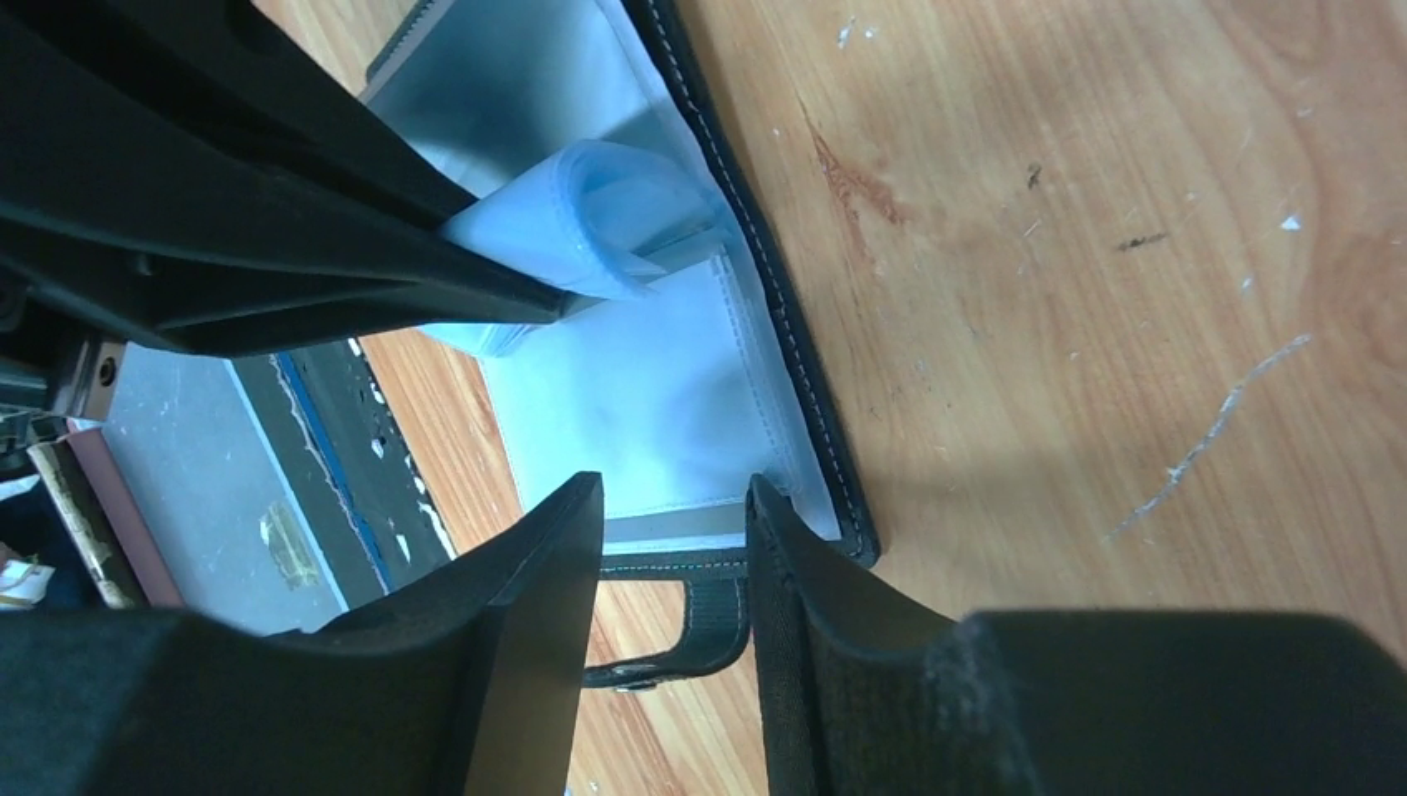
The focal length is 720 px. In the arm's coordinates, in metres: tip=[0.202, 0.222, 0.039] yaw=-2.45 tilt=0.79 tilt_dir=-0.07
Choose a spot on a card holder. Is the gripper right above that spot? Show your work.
Card holder: at (661, 390)
Where the gripper would land: (707, 464)
Gap right in the image ~ -0.014 m
Gap up in the image ~ 0.014 m
Image right, in the arm's axes = (cos(yaw), sin(yaw)) = (cos(-2.45), sin(-2.45)) = (-0.770, -0.638)
Image up, in the arm's axes = (-sin(yaw), cos(yaw)) = (0.638, -0.770)
Move = gap right * image right + gap up * image up = -0.014 * (-0.770, -0.638) + 0.014 * (0.638, -0.770) = (0.020, -0.002) m
Goal = tip + move = (0.202, 0.222) + (0.020, -0.002) = (0.222, 0.220) m
Length of the move = sqrt(0.020**2 + (-0.002)**2) = 0.02010 m
Lined up (within 0.02 m)? 0.02010 >= 0.02, so no
